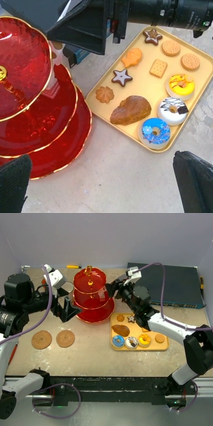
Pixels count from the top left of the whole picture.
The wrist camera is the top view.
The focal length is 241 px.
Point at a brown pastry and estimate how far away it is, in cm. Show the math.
Position in the image: (131, 110)
Opposite edges: (109, 120), (148, 101)
Apparent size = √((148 − 109)² + (120 − 101)²) = 43 px
Real size ≈ 9.7 cm
Depth = focal length × real size / apparent size = 241 × 9.7 / 43 = 54.4 cm
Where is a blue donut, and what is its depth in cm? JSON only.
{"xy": [155, 131], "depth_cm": 51.8}
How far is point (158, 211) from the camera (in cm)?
47.7
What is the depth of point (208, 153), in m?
0.531
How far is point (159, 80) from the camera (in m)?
0.592
